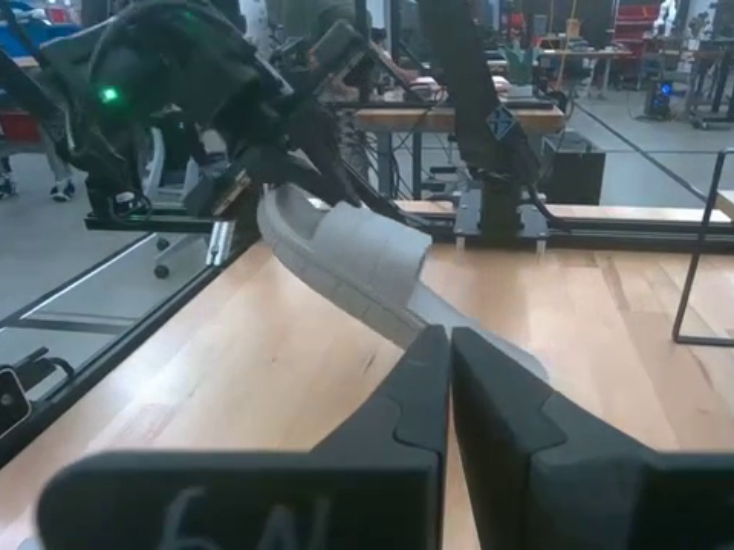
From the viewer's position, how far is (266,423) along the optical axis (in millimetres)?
387

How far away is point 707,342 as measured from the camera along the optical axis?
17.12 inches

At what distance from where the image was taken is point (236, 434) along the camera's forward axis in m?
0.378

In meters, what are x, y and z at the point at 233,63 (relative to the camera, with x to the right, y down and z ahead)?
(-0.090, -0.144, 0.339)

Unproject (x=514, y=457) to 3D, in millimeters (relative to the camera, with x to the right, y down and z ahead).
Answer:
(20, 25, 65)

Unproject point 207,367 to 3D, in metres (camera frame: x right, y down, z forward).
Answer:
(-0.144, 0.084, 0.460)

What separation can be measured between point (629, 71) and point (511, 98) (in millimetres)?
3534

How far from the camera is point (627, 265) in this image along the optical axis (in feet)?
1.960

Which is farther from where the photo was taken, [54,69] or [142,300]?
[142,300]

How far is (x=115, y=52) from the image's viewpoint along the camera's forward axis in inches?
13.95

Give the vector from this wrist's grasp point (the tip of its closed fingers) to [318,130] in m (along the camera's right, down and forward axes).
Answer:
(-0.054, -0.125, 0.260)

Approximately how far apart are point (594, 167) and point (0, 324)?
278.2 cm

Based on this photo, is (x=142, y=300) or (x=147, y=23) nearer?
(x=147, y=23)

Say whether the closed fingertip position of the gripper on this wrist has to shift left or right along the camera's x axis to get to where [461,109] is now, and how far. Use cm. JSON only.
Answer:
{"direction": "right", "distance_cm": 9.4}

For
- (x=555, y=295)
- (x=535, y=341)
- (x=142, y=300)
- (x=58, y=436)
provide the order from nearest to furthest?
1. (x=58, y=436)
2. (x=535, y=341)
3. (x=555, y=295)
4. (x=142, y=300)

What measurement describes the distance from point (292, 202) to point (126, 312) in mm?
2223

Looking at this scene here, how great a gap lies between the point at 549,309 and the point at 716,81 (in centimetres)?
522.4

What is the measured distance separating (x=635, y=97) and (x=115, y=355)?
5255 mm

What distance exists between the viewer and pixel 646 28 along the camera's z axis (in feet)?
13.969

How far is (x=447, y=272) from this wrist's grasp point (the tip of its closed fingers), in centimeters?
50.6

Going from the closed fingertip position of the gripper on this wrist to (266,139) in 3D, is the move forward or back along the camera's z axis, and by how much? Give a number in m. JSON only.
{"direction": "forward", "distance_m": 0.253}

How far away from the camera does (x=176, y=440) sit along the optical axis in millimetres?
378

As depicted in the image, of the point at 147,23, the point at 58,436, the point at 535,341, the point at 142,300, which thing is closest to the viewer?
the point at 147,23

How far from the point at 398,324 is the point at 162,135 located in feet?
7.856

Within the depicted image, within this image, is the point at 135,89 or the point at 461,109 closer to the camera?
the point at 135,89

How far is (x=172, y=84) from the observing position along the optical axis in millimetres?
361

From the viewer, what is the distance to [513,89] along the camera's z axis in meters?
1.879
